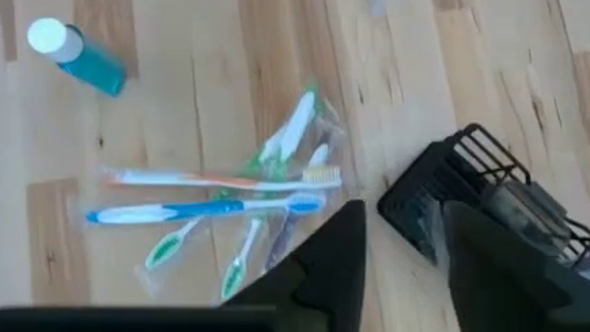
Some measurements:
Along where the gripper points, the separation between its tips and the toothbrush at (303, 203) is 20.4 centimetres.
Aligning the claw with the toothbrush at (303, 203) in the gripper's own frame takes 5.6 centimetres to the left and 10.5 centimetres down.
